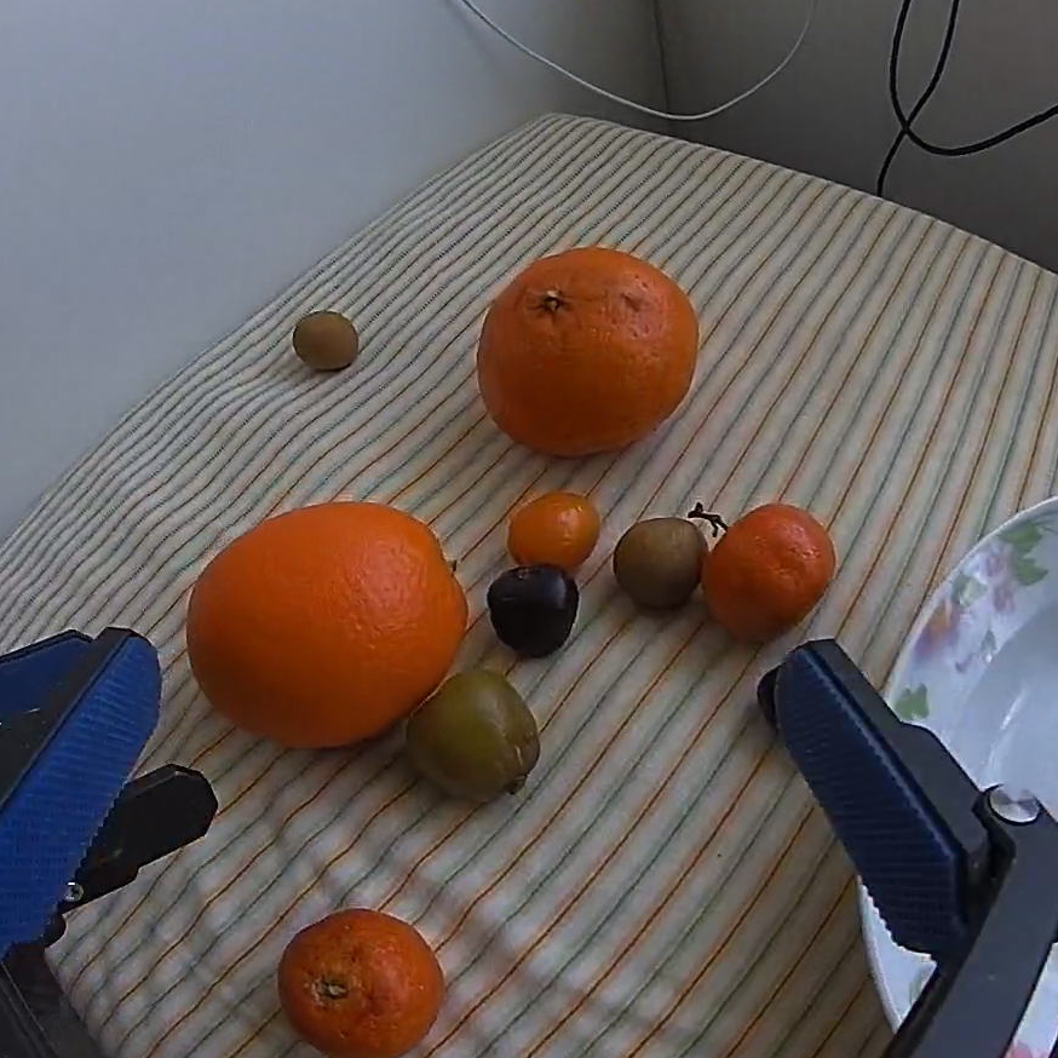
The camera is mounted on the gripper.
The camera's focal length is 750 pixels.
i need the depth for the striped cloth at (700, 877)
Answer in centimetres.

Depth: 15.1 centimetres.

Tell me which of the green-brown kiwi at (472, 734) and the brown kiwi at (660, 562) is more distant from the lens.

The brown kiwi sits farther back.

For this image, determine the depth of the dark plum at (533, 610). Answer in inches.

The depth is 7.8 inches.

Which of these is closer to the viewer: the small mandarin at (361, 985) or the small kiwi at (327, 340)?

The small mandarin is nearer the lens.

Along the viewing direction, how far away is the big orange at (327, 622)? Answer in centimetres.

Approximately 16.9 centimetres.

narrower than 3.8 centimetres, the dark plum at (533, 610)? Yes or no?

Yes

